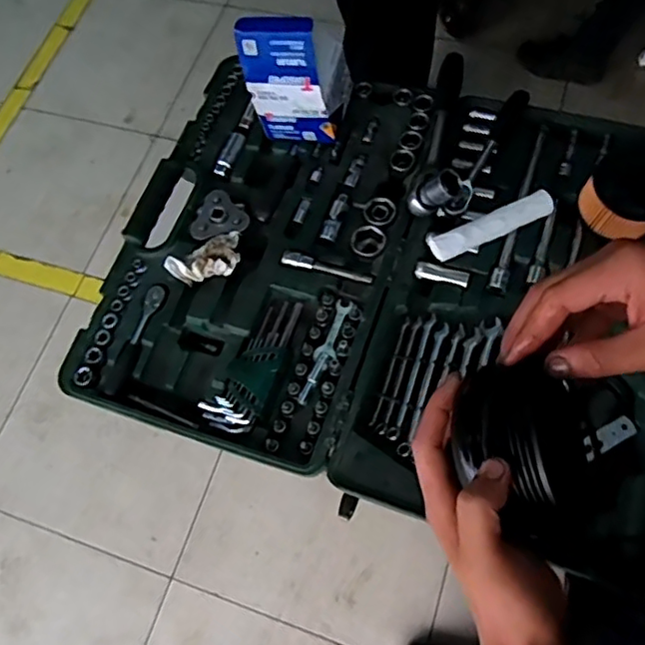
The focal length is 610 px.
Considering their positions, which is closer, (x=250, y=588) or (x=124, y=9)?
(x=250, y=588)

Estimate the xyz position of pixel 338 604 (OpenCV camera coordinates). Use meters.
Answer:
(0.038, 0.652, 1.396)

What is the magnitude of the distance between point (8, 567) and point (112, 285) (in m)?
1.094

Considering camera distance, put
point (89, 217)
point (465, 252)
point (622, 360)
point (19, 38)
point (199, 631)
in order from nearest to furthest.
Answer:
1. point (622, 360)
2. point (465, 252)
3. point (199, 631)
4. point (89, 217)
5. point (19, 38)

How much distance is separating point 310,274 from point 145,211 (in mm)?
229

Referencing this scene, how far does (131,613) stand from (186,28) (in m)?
1.804

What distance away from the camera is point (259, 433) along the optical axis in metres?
0.672

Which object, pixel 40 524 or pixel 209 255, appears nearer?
pixel 209 255

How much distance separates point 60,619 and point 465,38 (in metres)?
2.034

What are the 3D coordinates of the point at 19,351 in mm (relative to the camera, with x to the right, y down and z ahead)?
(-832, 81, 1662)

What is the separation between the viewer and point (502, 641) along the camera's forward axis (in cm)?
33.3

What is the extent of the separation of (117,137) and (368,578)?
1.542m

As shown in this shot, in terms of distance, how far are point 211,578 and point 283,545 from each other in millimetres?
186

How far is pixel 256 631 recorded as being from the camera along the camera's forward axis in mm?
1386

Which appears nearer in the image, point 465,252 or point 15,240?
point 465,252

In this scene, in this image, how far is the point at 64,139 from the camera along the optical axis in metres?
2.017

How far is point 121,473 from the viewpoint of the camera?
1.528 metres

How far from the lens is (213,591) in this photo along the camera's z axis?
1425 millimetres

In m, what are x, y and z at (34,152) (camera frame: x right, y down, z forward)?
(-0.949, -0.561, 2.012)

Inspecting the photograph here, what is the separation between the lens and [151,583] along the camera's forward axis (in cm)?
145.8

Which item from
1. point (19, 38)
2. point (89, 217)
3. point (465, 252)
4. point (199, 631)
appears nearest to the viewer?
point (465, 252)

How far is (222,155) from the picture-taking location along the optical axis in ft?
2.717

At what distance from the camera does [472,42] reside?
6.559 feet
